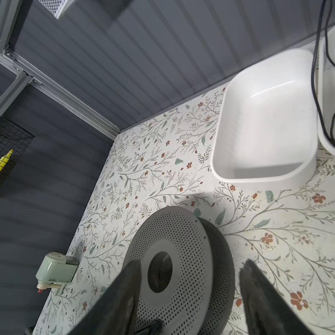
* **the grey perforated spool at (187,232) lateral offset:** left 0.3 centimeters
